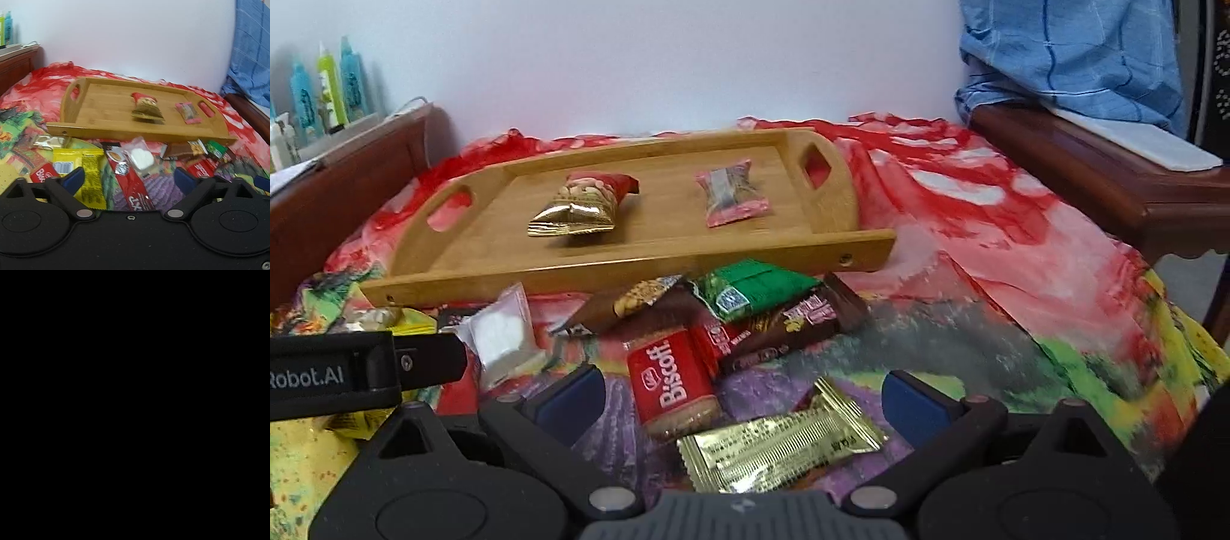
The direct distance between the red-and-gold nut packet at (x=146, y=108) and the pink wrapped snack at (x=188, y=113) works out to 11.0 cm.
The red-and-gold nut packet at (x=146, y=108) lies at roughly 29.2 cm from the camera.
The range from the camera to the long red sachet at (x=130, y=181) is 19.6 cm.
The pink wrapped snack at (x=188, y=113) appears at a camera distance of 33.8 cm.
